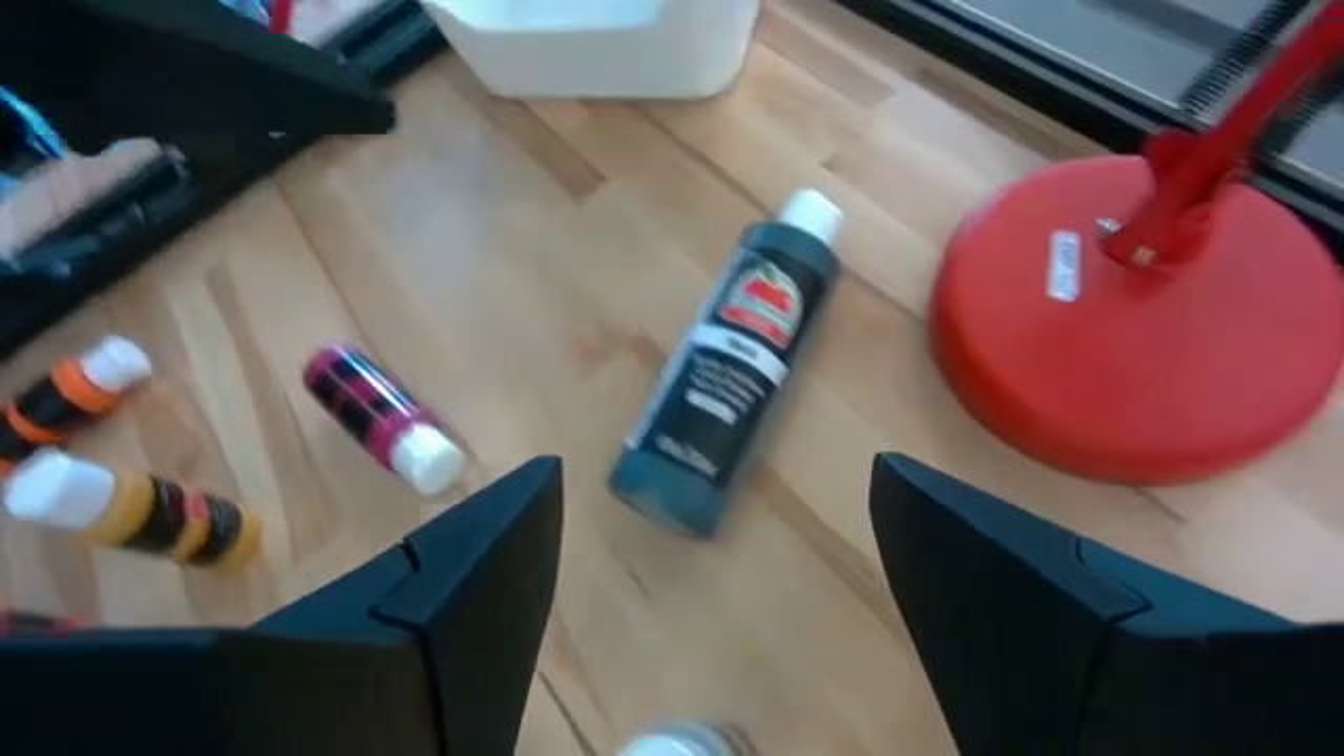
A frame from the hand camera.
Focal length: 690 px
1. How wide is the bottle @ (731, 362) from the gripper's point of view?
around 45 mm
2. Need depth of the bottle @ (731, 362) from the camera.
around 274 mm
